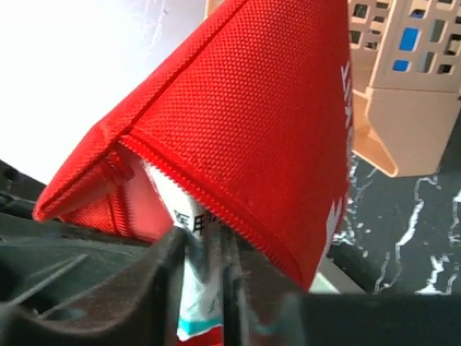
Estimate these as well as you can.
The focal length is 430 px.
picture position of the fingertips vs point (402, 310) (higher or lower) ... higher
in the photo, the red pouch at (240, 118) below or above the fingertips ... above
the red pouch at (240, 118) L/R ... right
